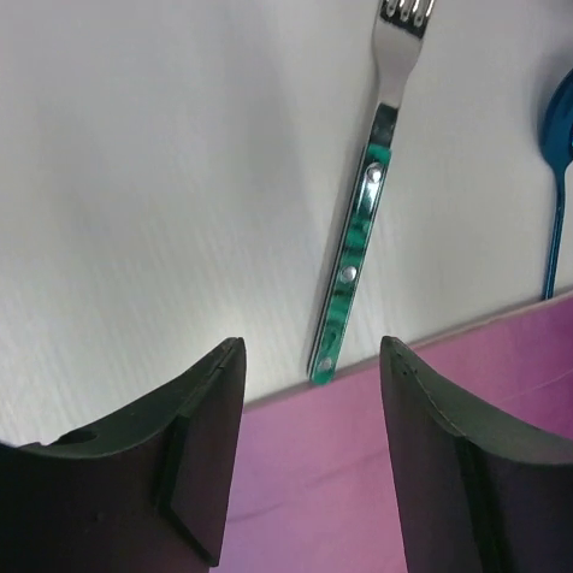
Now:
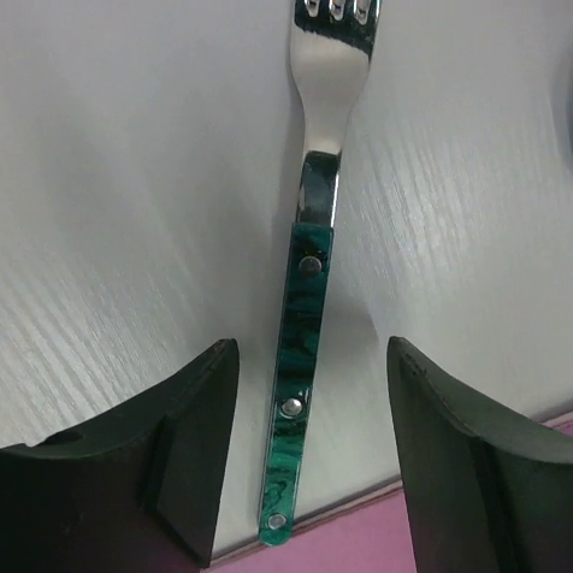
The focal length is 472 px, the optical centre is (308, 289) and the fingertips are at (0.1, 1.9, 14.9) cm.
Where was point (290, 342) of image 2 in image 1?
[354, 225]
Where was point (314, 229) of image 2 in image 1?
[379, 149]
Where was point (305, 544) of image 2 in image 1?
[342, 388]
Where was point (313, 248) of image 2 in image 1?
[377, 161]
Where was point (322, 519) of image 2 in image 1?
[353, 371]
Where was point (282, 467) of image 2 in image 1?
[335, 321]
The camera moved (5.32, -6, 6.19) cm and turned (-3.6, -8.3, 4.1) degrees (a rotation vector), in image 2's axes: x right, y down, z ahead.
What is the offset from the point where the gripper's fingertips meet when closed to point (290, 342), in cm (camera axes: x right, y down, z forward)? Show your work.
In image 1: (354, 225)
Lens distortion: small
Corrected for the turn = (354, 225) rotated by (3.6, 8.3, -4.1) degrees = (419, 187)
Parallax in y = 187 − 342 = -155 px
Pixels from centre = 187 − 289 = -102 px
Depth = (focal length × move down − pixels from centre × move ahead) ÷ parallax = (472 × (-6) − (-102) × 6.19) ÷ (-155) = (-2832 − (-631.38)) ÷ (-155) = -2200.62 ÷ (-155) = 14.2 cm
Right of the camera = (x − centre x) × depth ÷ focal length = (290 − 308) × 14.2 ÷ 472 = -0.5 cm
Down from the camera = (y − centre y) × depth ÷ focal length = (342 − 289) × 14.2 ÷ 472 = 1.6 cm
From the fingertips = (right, down, depth) − fingertips = (-0.5, 1.6, 14.2) − (0.1, 1.9, 14.9) = (-0.6, -0.3, -0.7) cm
Would the fingertips close on that exact spot? yes
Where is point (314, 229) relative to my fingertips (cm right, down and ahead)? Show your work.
In image 1: (379, 149)
Lens distortion: small
Corrected for the turn = (379, 149) rotated by (3.6, 8.3, -4.1) degrees = (441, 103)
Parallax in x = 441 − 314 = 127 px
Pixels from centre = 441 − 308 = 133 px
Depth = (focal length × move right − pixels from centre × move ahead) ÷ parallax = (472 × 5.32 − 133 × 6.19) ÷ 127 = (2511.04 − 823.27) ÷ 127 = 1687.77 ÷ 127 = 13.3 cm
Right of the camera = (x − centre x) × depth ÷ focal length = (314 − 308) × 13.3 ÷ 472 = 0.2 cm
Down from the camera = (y − centre y) × depth ÷ focal length = (229 − 289) × 13.3 ÷ 472 = -1.7 cm
From the fingertips = (right, down, depth) − fingertips = (0.2, -1.7, 13.3) − (0.1, 1.9, 14.9) = (0.1, -3.6, -1.6) cm
Would the fingertips close on that exact spot? no
